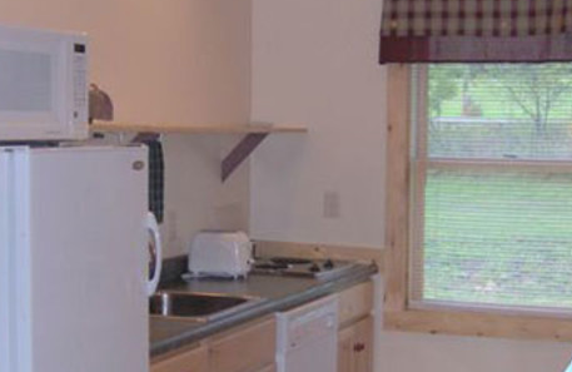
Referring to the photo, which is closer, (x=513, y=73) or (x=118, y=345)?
(x=118, y=345)

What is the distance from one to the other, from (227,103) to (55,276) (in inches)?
101

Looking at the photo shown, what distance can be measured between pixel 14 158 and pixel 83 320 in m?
0.46

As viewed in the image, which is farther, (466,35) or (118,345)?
(466,35)

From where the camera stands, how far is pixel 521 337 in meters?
4.97

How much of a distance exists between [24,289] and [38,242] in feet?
0.38

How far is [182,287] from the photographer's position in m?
4.41

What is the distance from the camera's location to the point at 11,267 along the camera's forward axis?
2.58 meters

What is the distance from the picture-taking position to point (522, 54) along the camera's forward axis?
4.86 m

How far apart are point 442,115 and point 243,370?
1856 mm

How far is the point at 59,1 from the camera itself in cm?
372

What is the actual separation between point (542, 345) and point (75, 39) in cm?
281

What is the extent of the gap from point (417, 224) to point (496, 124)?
59 cm

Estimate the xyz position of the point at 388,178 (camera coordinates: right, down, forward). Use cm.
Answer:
(48, -3, 517)

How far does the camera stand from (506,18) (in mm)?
4879

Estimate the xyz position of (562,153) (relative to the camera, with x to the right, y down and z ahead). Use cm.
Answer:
(124, -15, 497)

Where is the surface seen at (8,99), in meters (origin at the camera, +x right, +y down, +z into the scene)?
(-0.71, -0.22, 2.83)

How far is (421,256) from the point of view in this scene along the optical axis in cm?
521

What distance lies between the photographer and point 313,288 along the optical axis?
4440 mm

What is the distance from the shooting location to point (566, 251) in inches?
196
